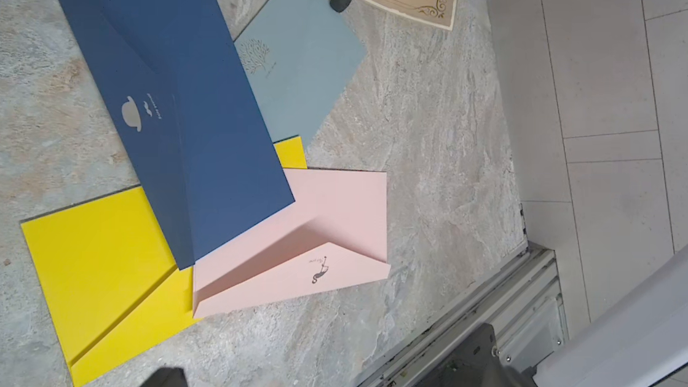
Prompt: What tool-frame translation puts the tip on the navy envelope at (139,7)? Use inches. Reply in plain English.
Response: Roughly 5.8 inches left, 1.4 inches up and 10.1 inches forward.

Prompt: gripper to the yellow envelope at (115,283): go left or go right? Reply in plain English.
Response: Left, no doubt.

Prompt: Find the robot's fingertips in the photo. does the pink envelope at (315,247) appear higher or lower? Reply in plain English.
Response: The pink envelope at (315,247) is higher in the photo.

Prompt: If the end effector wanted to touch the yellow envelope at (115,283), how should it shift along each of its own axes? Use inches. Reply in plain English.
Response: In the end effector's own frame, reaching the yellow envelope at (115,283) takes a move of 6.1 inches left, 4.8 inches down and 6.1 inches forward.

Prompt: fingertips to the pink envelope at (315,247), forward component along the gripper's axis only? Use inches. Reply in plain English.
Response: About 8.9 inches, forward only.

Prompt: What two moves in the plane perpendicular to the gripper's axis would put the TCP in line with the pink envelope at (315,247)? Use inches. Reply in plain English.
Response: To line the gripper up with the pink envelope at (315,247) in its own frame, it should move 0.8 inches left and 5.9 inches down.

